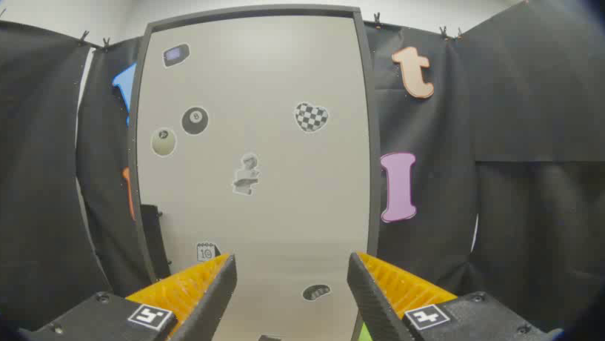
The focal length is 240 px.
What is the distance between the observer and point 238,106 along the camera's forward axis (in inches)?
12.89

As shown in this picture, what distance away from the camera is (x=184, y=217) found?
1.078 feet

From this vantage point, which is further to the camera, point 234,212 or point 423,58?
point 423,58

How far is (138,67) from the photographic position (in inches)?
12.23

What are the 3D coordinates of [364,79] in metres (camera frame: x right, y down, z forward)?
(0.097, -0.159, 0.340)

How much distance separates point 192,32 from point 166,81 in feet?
0.359

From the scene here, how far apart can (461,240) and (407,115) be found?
2.292 feet

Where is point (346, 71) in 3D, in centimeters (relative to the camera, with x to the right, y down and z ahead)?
(6.9, -17.2, 33.7)

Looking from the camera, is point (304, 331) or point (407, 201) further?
point (407, 201)

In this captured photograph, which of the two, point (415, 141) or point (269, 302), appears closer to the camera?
point (269, 302)

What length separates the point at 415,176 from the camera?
95.2 centimetres

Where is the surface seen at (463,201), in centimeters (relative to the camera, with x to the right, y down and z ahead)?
(72.7, 15.8, 91.4)

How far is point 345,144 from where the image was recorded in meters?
0.340

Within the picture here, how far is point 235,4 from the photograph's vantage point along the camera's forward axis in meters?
0.960

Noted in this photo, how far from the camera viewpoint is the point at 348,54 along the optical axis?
0.337 meters

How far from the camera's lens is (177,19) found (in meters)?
0.310

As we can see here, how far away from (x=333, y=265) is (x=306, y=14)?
47.1 centimetres

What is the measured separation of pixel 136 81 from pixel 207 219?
0.291 metres

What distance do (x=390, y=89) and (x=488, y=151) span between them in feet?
1.680

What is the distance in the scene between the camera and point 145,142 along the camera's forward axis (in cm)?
31.9

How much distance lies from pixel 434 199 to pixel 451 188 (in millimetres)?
107
